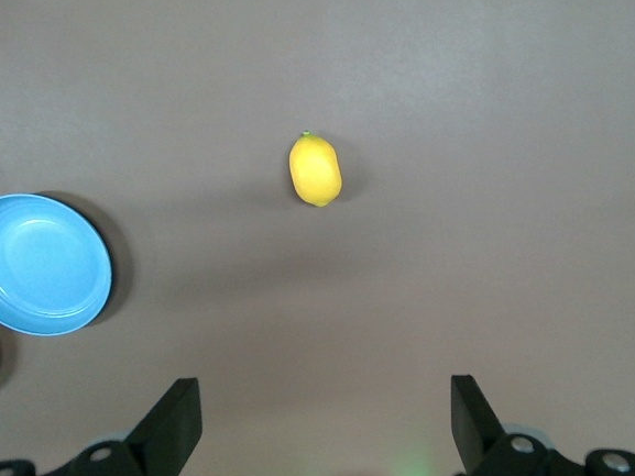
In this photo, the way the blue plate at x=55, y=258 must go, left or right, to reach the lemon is right.
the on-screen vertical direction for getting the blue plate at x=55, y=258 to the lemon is up
